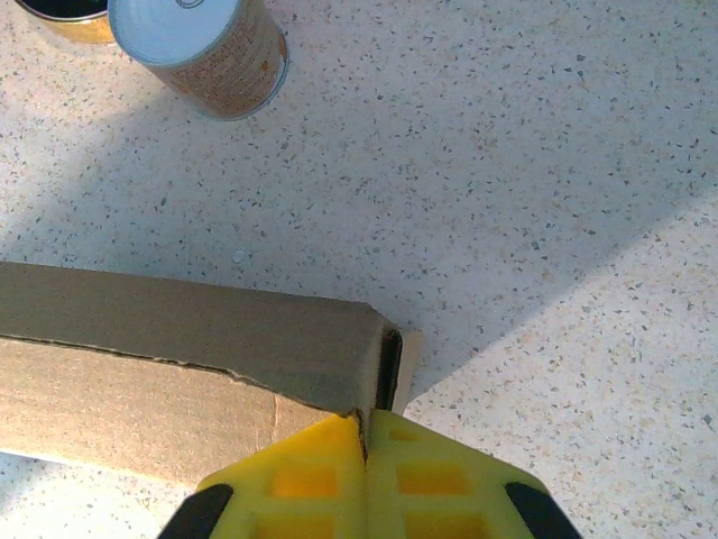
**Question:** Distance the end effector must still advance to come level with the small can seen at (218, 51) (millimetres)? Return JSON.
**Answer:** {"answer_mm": 175}

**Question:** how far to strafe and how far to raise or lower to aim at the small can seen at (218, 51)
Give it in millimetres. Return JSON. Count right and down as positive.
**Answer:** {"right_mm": -73, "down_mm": -76}

